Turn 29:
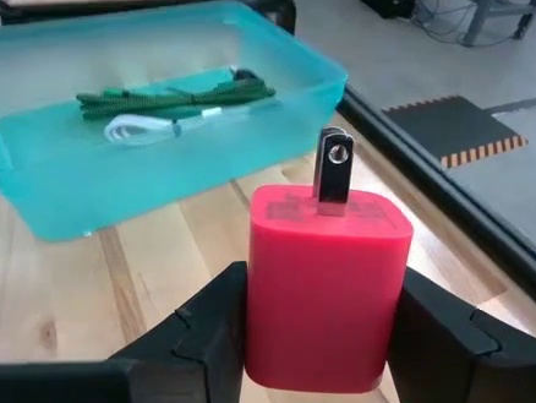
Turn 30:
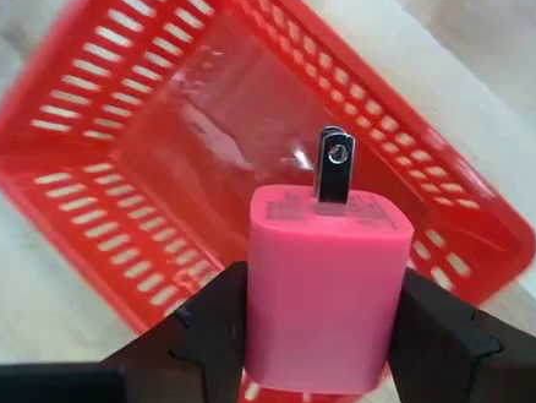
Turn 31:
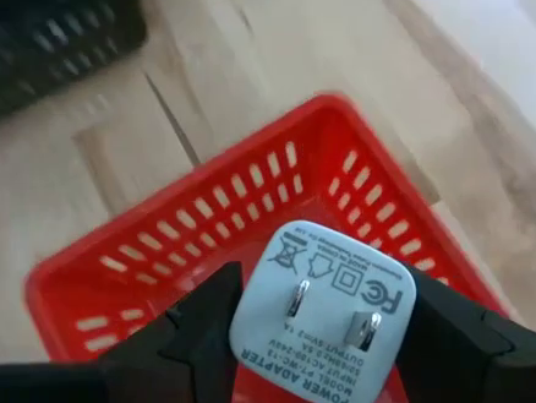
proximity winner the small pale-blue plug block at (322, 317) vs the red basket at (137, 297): the small pale-blue plug block
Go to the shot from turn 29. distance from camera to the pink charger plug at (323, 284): 85 millimetres
